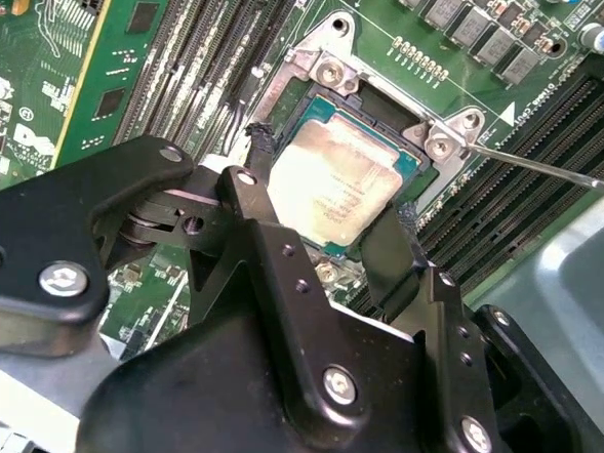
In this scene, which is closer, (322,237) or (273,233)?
(273,233)

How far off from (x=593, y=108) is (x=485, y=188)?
4.2 cm

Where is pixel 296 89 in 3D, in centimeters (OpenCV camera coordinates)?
(-0.2, -4.7, 13.9)

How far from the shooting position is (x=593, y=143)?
0.141m

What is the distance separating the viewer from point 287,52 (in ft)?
0.423

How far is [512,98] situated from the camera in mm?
137

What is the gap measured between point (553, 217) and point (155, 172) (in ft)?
0.485

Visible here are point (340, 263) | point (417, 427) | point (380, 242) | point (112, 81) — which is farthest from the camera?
point (340, 263)

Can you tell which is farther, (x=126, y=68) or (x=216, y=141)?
(x=216, y=141)

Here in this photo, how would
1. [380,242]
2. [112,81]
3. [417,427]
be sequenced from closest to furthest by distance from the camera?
[417,427]
[112,81]
[380,242]

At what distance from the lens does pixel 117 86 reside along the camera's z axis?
12.6cm

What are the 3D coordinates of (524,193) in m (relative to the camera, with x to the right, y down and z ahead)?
(0.085, -0.013, 0.157)

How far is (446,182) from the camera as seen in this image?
155 mm

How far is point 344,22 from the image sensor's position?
12.6cm

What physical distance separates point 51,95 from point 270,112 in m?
0.081

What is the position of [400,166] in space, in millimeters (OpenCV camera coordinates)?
(36, -22, 148)

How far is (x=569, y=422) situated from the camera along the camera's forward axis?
0.089 m

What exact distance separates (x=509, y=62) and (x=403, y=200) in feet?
0.193

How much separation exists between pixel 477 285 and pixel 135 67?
0.525 ft

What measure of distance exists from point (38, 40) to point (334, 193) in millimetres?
115

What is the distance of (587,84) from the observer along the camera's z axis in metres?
0.130

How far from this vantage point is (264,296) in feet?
0.247

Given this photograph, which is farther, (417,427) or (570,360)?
(570,360)
